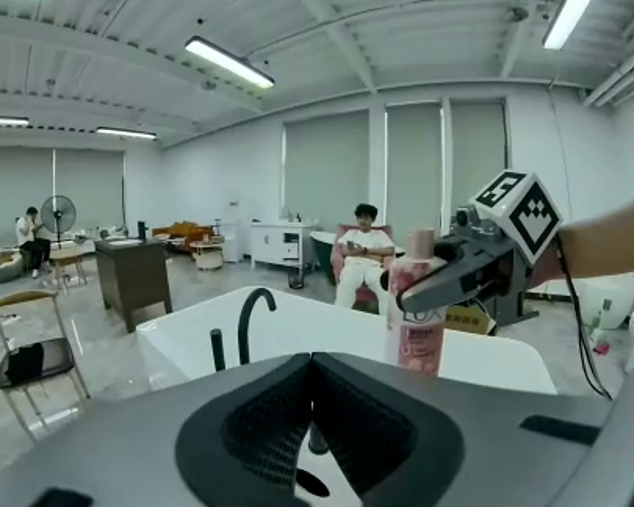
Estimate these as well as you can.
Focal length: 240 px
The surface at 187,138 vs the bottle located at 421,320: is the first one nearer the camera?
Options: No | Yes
No
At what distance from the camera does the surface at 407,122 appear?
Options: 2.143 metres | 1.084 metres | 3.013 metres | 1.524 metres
3.013 metres
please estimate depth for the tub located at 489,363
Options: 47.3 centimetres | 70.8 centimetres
70.8 centimetres
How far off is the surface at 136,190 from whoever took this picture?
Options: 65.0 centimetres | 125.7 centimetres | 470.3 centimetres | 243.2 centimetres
470.3 centimetres
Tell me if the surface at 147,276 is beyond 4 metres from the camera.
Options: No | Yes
No
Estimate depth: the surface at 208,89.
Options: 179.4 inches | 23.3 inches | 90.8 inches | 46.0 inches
90.8 inches
